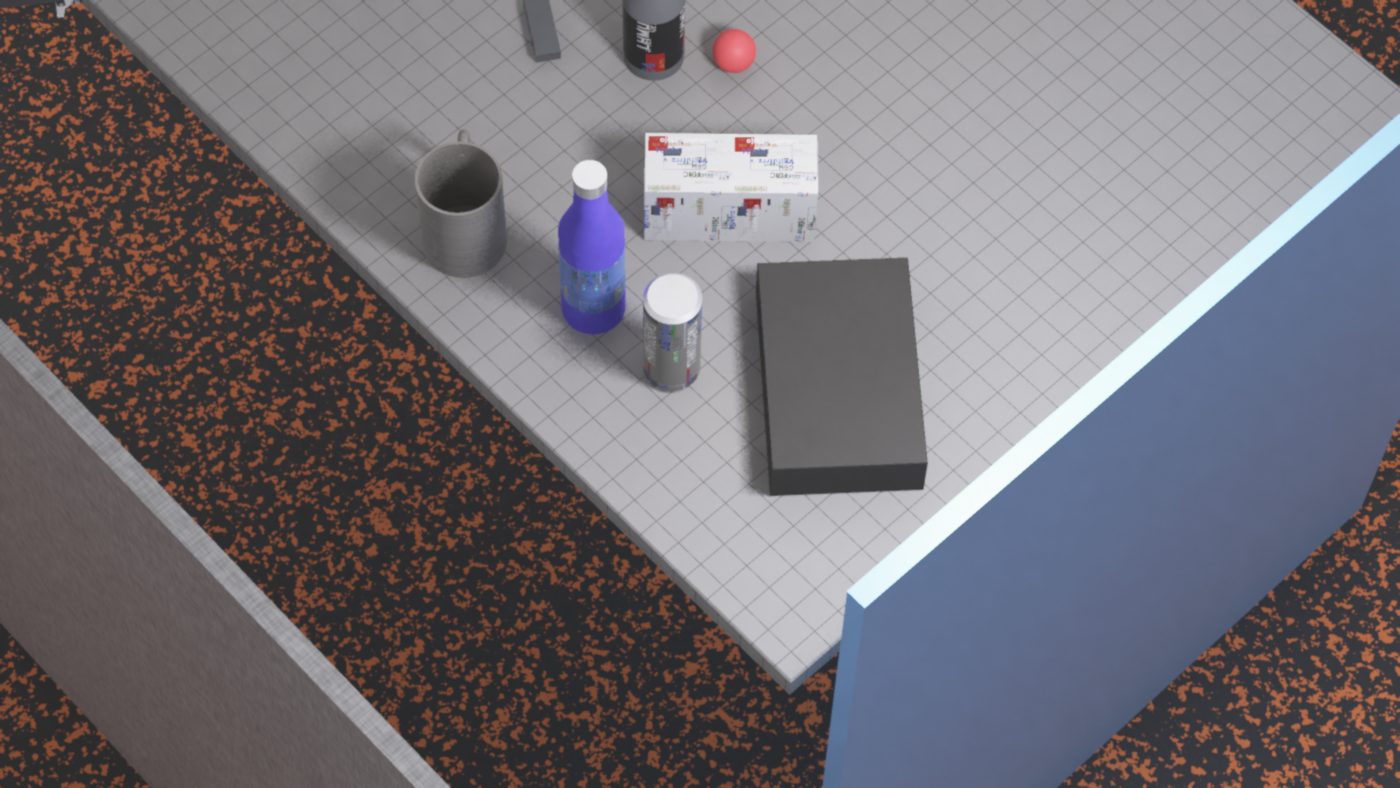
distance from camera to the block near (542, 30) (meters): 3.22
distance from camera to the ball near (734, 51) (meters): 3.19
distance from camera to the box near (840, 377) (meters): 3.00
